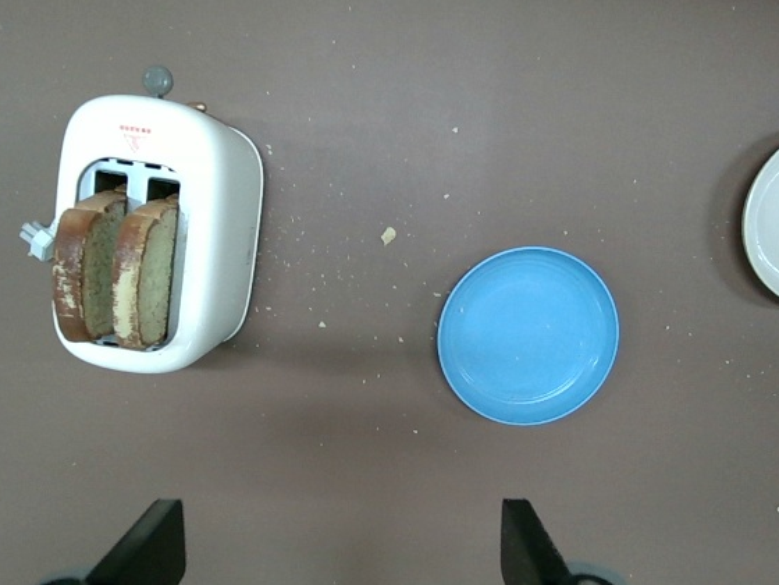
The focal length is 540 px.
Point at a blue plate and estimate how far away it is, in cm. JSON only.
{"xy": [527, 343], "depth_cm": 60.4}
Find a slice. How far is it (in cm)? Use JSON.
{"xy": [88, 224], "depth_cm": 36.8}
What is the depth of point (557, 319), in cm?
59.9
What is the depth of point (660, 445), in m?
0.629
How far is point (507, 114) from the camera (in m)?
0.568
